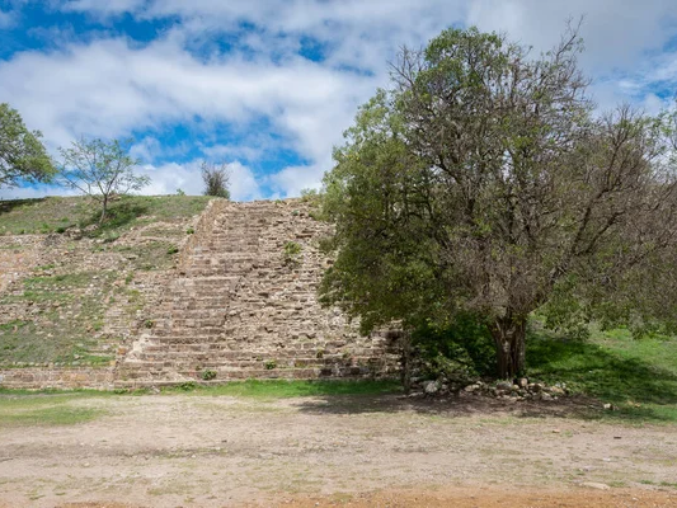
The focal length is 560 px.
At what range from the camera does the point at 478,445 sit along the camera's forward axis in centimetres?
848

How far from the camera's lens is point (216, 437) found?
367 inches

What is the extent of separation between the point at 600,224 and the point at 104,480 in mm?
10437

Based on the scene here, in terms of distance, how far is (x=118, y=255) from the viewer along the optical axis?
920 inches

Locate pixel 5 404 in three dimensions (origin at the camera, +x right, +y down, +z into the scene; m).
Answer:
(-8.06, 3.64, 13.66)

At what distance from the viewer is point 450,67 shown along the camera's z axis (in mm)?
12576

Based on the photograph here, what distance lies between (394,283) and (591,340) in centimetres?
753

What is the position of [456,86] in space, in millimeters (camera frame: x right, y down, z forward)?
(2700, -3814, 12777)

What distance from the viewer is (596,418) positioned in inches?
427

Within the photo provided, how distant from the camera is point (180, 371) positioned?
52.6ft

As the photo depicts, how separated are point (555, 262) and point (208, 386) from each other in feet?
31.5

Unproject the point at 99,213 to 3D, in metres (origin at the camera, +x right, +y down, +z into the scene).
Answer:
(-12.38, -2.08, 29.22)

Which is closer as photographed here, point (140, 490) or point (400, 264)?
point (140, 490)

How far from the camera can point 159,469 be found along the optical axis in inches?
286

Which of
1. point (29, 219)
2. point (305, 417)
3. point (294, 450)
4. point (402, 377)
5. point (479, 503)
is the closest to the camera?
point (479, 503)

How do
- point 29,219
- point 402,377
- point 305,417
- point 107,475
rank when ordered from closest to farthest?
point 107,475
point 305,417
point 402,377
point 29,219

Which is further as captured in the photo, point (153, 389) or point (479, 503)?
point (153, 389)

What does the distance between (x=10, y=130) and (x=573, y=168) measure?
2947 centimetres

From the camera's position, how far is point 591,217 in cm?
1189

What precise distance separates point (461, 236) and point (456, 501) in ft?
23.2

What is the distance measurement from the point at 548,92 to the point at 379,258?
17.9 ft

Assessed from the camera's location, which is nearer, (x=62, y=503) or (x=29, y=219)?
(x=62, y=503)

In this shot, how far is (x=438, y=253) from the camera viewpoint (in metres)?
11.9
